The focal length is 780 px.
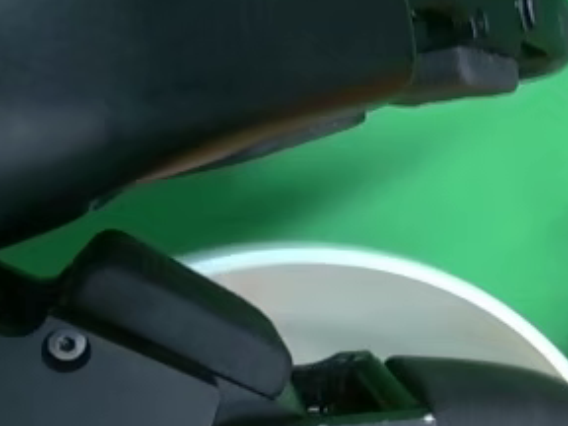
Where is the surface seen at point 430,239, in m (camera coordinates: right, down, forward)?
(0.054, 0.010, 0.285)

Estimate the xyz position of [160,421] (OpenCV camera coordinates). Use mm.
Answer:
(-17, 28, 108)

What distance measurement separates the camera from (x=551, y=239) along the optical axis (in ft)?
0.976

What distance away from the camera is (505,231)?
0.292 m

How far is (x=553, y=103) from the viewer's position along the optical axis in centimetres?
30.0

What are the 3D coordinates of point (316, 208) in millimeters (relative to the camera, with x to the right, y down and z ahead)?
(12, -1, 274)

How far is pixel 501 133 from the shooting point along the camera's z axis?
0.294 m

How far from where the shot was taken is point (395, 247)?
0.279 meters

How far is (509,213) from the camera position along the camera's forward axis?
0.293 metres

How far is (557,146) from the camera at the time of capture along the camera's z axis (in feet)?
0.983

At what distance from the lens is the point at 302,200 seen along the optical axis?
273mm

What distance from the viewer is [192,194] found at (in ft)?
0.869
